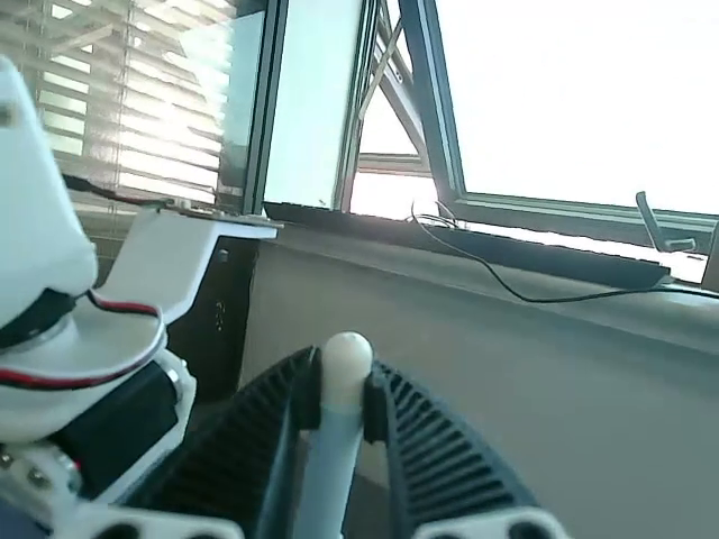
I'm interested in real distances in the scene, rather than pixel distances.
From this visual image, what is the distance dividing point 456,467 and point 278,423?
0.035m

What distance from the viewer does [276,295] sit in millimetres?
663

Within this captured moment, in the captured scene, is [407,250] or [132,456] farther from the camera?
[407,250]

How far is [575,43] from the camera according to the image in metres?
0.686

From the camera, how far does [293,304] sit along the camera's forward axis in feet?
2.105

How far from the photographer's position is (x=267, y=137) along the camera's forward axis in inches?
27.28

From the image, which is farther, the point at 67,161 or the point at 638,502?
the point at 67,161

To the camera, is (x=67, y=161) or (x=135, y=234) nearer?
(x=135, y=234)

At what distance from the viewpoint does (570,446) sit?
421 millimetres

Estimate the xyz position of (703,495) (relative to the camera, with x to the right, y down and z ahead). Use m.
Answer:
(0.236, 0.161, 0.361)

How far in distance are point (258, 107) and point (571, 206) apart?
48.9 centimetres

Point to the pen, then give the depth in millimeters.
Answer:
[342,357], 123 millimeters

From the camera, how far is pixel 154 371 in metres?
0.140

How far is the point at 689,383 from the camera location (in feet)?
1.179

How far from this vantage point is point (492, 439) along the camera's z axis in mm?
470

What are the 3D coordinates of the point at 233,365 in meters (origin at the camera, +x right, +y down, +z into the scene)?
(-0.199, 0.136, 0.722)

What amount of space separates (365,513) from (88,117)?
51.2 centimetres

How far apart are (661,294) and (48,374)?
1.187ft

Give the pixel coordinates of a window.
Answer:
(563, 101)
